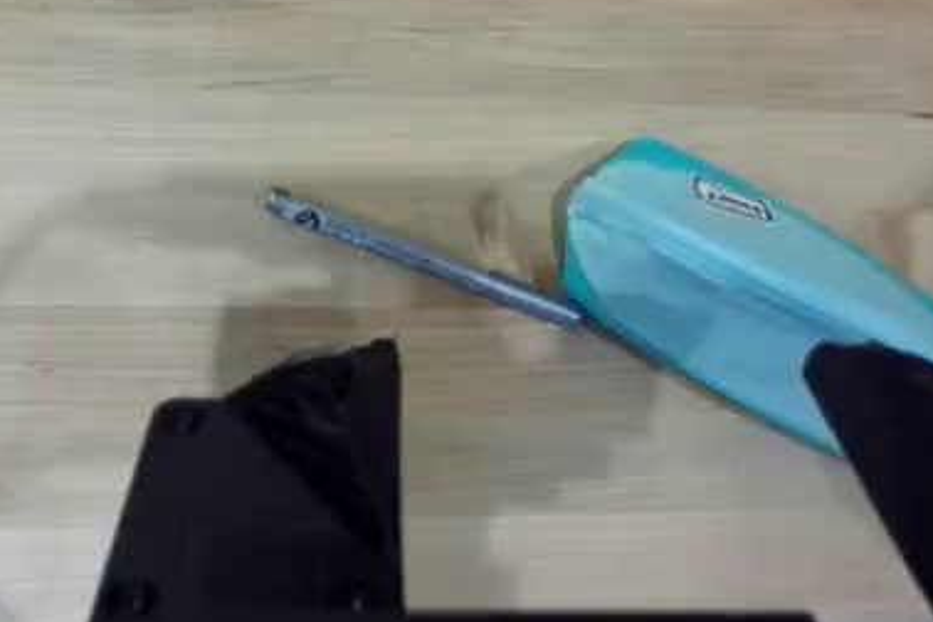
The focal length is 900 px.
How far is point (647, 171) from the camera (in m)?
0.354
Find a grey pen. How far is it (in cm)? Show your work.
Location: (292, 211)
Endpoints: (268, 199), (583, 321)
Size in pixels = √((583 - 268)² + (321 - 199)²) = 338 px
True size ≈ 14.3 cm
Depth = focal length · true size / size in pixels = 900 · 14.3 / 338 = 38.1 cm
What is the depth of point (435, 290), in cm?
38.8
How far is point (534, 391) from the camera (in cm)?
39.5
